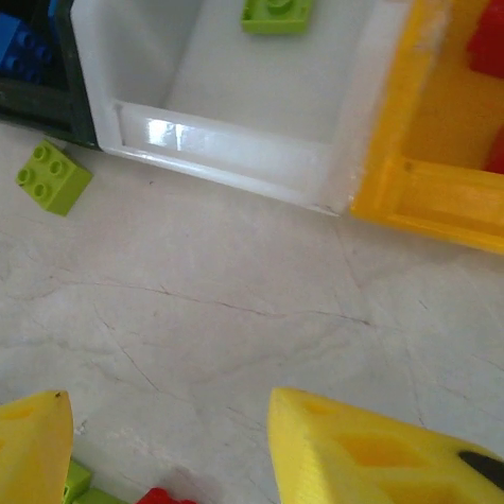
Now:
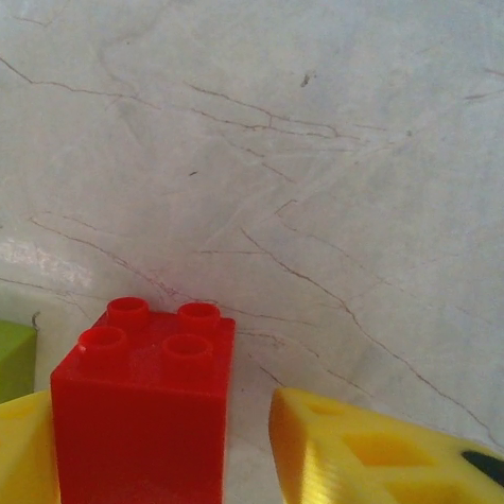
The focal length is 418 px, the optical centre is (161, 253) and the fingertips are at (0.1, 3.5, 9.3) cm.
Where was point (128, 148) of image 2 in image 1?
[199, 428]
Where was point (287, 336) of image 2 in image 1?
out of view
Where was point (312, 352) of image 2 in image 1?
out of view
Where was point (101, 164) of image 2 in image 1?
[186, 433]
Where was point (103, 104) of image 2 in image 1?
[189, 406]
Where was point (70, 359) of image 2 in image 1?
out of view
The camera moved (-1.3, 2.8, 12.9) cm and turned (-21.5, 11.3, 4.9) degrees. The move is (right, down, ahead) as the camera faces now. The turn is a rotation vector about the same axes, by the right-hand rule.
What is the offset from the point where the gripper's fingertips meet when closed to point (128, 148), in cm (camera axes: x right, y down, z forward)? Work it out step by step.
Same point in image 1: (199, 428)
Lens distortion: small
Without the rotation = (199, 428) rotated by (21.5, -11.3, -4.9) degrees = (123, 261)
Parallax in y = 261 - 148 = 113 px
Pixels from centre = 261 - 253 = 8 px
Depth = (focal length · move down - pixels from centre · move ahead) / parallax = (418 · 2.8 - 8 · 12.9) / 113 = (1170.4 - 103.2) / 113 = 1067.2 / 113 = 9.4 cm
Right of the camera = (x - centre x) · depth / focal length = (128 - 161) · 9.4 / 418 = -0.7 cm
Down from the camera = (y - centre y) · depth / focal length = (148 - 253) · 9.4 / 418 = -2.4 cm
Offset = (right, down, depth) - fingertips = (-0.7, -2.4, 9.4) - (0.1, 3.5, 9.3) = (-0.8, -5.9, 0.1) cm
Is that point where the fingertips would close? no
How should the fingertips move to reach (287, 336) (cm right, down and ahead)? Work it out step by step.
Same point in image 1: out of view, so can't triangulate
Depth ≈ 9.5 cm
Right of the camera = (x - centre x) · depth / focal length = (287 - 161) · 9.5 / 418 = 2.9 cm
Down from the camera = (y - centre y) · depth / focal length = (336 - 253) · 9.5 / 418 = 1.9 cm
Offset = (right, down, depth) - fingertips = (2.9, 1.9, 9.5) - (0.1, 3.5, 9.3) = (2.8, -1.6, 0.2) cm
Is that point where the fingertips would close? maybe
